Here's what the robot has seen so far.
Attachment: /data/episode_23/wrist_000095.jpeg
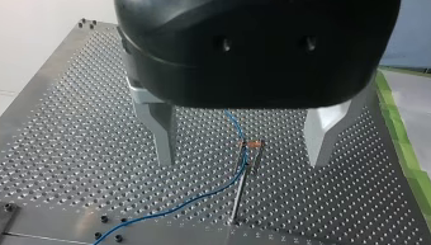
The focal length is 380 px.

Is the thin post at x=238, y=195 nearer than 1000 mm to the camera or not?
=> Yes
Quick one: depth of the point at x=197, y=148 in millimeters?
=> 736 mm
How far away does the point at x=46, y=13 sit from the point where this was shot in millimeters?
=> 1585 mm
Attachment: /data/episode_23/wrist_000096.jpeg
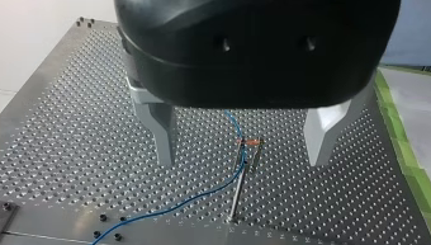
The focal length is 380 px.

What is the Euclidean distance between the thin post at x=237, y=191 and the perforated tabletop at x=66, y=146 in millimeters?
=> 328 mm
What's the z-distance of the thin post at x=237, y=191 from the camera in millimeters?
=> 577 mm
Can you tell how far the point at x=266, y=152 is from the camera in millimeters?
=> 750 mm
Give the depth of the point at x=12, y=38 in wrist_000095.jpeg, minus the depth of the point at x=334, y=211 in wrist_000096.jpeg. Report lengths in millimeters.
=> 1026 mm
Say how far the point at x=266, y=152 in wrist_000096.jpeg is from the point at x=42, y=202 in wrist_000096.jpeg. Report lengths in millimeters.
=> 406 mm
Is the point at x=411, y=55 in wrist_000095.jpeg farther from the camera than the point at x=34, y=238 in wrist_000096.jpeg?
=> Yes
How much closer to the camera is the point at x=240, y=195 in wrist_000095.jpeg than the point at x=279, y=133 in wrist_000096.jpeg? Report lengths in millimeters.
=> 227 mm
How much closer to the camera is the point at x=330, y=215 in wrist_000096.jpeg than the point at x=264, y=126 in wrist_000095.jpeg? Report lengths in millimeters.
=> 177 mm
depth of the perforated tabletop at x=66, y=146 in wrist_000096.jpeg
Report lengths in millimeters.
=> 692 mm
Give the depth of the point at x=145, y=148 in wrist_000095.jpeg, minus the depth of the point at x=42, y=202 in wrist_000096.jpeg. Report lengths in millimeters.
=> 130 mm
